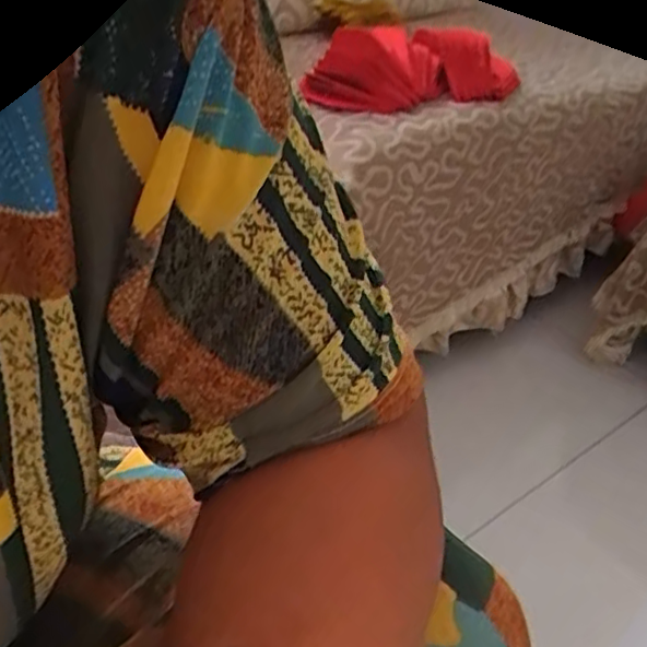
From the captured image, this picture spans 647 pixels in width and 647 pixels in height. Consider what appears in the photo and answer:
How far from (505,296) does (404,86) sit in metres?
0.479

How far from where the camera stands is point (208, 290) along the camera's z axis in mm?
218

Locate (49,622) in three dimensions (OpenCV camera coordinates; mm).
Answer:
(-126, 137, 315)

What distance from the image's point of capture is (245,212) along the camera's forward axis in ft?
0.697

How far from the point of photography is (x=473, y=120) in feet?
3.281

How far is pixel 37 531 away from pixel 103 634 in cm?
8.7

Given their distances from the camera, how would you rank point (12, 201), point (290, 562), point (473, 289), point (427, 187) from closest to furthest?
point (12, 201)
point (290, 562)
point (427, 187)
point (473, 289)

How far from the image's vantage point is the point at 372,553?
0.785ft

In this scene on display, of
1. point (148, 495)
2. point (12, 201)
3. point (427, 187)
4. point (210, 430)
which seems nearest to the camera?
point (12, 201)

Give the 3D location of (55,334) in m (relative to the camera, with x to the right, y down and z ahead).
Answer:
(-0.082, 0.003, 0.209)

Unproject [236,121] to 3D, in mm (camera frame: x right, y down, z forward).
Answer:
(-26, -59, 202)

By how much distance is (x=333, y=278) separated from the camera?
0.242m

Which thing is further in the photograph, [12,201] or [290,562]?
[290,562]

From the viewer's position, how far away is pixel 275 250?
22.1 centimetres

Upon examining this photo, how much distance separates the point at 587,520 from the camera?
141.7 cm

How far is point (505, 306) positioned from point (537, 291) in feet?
0.839

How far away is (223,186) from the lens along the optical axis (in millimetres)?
207

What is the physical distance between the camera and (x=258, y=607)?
0.207 m

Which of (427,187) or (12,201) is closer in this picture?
(12,201)

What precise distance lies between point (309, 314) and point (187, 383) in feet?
0.159

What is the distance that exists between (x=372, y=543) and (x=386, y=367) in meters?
0.065

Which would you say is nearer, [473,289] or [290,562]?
[290,562]

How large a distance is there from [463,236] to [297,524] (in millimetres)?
890
